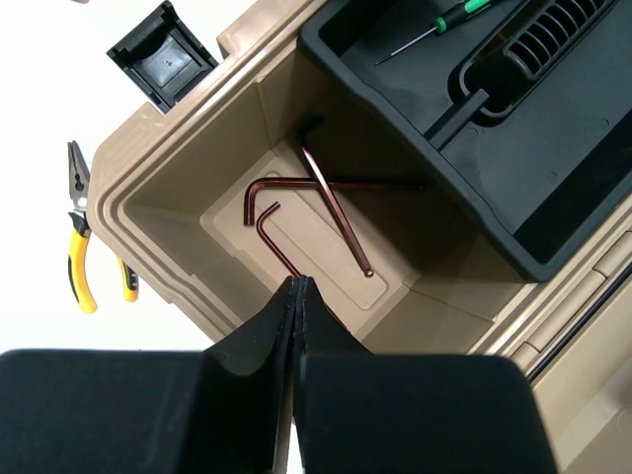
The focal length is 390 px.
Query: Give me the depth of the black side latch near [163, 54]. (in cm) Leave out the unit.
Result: 24.7
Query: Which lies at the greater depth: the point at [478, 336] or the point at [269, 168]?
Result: point at [269, 168]
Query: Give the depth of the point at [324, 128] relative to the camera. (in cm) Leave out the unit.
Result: 37.9
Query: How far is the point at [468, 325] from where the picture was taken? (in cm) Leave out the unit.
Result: 25.1
